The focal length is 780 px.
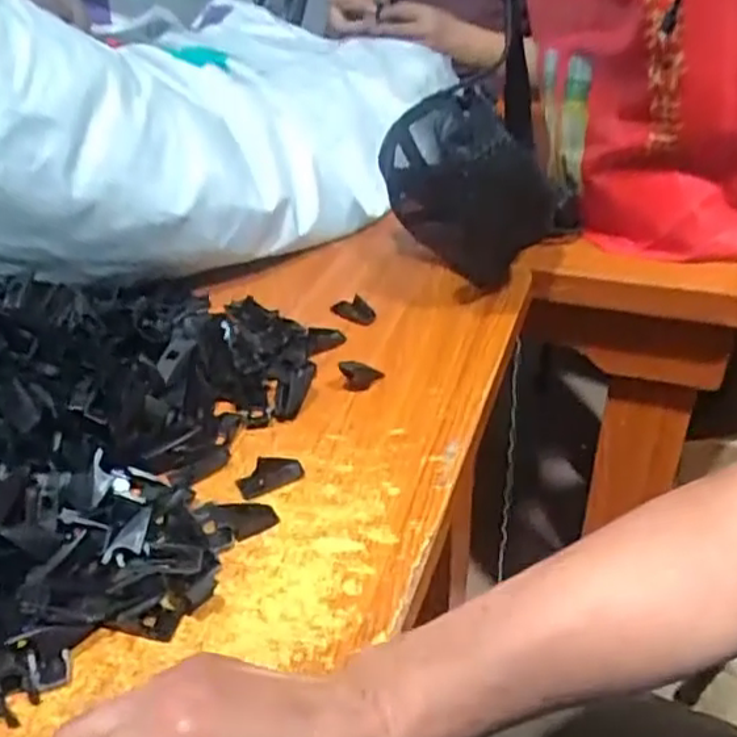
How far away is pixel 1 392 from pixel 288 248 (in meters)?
0.314

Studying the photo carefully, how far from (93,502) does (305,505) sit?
0.410 ft

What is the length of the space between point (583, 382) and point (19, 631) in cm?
135.6

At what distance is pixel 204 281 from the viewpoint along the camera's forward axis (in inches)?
26.35

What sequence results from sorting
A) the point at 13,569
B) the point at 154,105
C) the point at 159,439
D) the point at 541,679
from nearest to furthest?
1. the point at 541,679
2. the point at 13,569
3. the point at 159,439
4. the point at 154,105

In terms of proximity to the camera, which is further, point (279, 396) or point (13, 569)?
point (279, 396)

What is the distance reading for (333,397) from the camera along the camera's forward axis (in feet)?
1.853

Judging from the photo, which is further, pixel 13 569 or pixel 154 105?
pixel 154 105

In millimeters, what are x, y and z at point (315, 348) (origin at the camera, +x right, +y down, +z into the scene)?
(-41, -15, 605)

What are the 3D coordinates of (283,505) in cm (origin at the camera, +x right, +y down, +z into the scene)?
(-5.2, 8.3, 47.3)

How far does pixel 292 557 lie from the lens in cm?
43.9

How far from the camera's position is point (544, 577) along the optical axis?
34.1 cm

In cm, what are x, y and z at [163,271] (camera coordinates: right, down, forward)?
(-16.9, -8.0, 63.8)

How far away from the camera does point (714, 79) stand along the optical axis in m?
0.658

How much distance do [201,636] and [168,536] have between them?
0.222 ft

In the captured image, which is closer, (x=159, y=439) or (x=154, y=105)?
(x=159, y=439)

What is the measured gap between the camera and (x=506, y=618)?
1.074 ft

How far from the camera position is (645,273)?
2.310 ft

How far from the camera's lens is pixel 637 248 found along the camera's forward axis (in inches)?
28.52

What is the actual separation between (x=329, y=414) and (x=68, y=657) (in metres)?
0.231

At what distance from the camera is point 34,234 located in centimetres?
54.9

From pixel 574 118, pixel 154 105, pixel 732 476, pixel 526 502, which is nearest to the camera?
pixel 732 476
